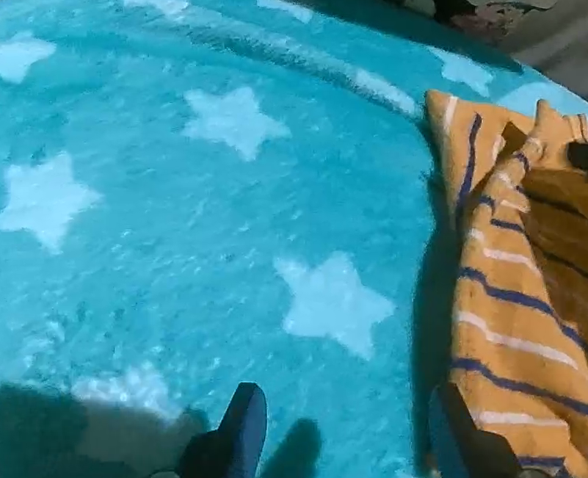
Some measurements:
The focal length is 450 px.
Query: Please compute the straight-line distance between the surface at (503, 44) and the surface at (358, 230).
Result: 326 mm
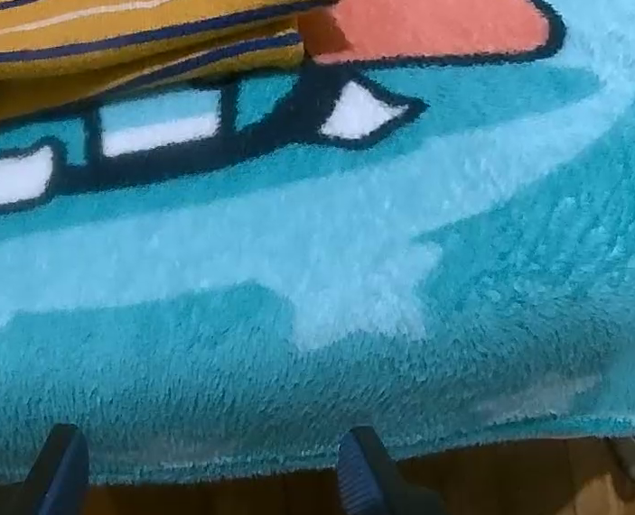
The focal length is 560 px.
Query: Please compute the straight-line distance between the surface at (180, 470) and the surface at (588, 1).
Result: 329 mm
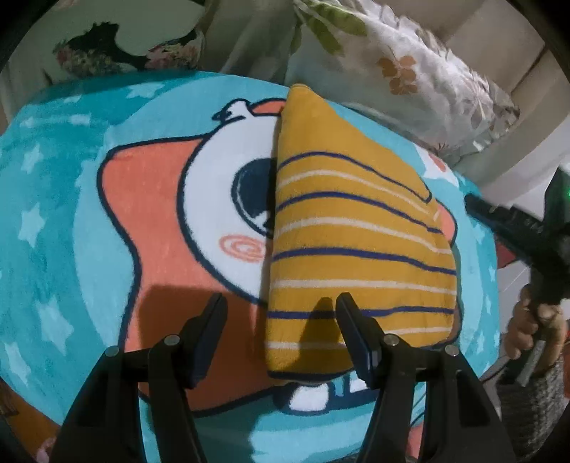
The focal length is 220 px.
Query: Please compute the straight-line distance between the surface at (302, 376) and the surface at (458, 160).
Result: 572 mm
